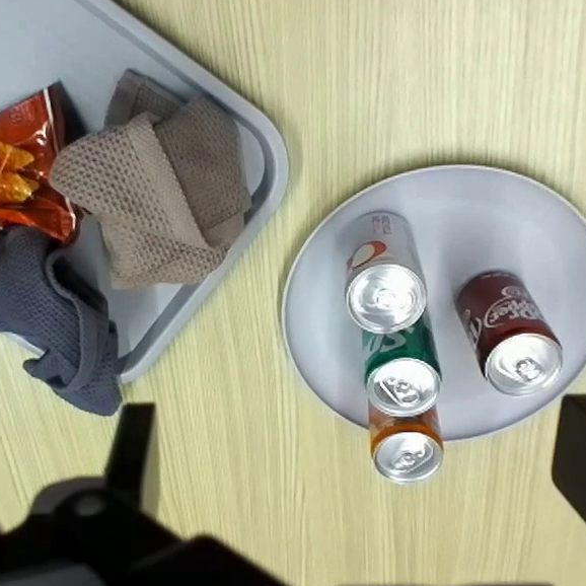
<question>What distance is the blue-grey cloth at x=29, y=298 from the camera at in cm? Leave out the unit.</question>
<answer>58.4</answer>
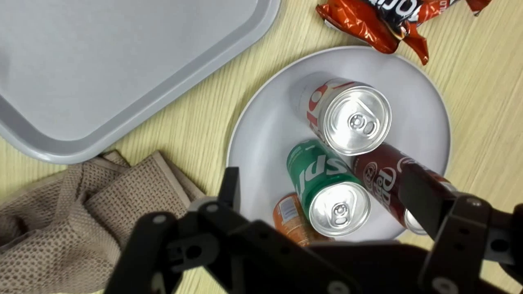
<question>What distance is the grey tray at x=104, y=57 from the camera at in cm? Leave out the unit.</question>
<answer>28.4</answer>
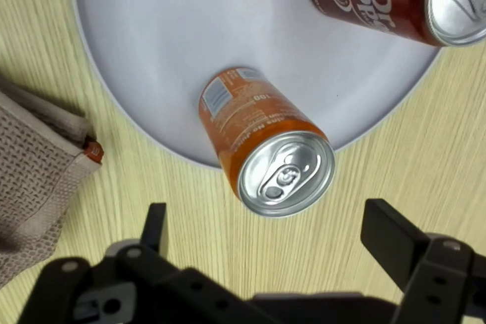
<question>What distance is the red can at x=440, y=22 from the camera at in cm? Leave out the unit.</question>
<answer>16.1</answer>
